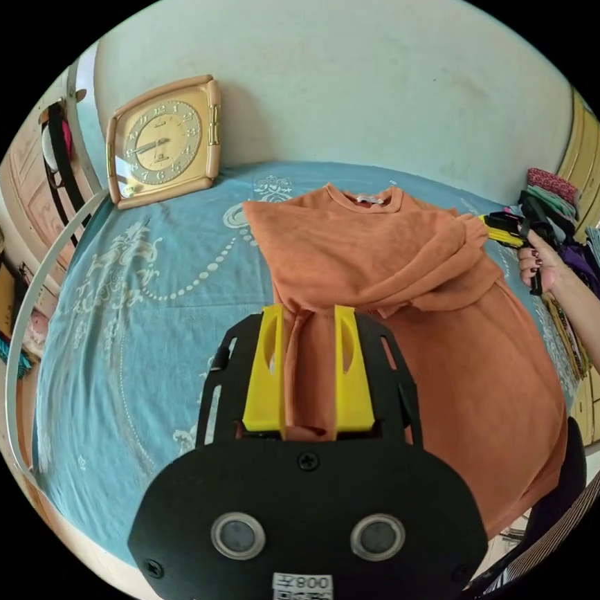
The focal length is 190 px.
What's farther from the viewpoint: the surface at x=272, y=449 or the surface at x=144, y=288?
the surface at x=144, y=288
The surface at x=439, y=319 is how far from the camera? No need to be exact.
305 mm
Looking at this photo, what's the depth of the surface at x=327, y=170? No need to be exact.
627 mm
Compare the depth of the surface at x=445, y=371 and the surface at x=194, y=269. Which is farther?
the surface at x=194, y=269
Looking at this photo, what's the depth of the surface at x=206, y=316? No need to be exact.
306 mm
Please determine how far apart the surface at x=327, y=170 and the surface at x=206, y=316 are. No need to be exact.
649 mm
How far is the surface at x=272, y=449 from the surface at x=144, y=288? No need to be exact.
436 mm
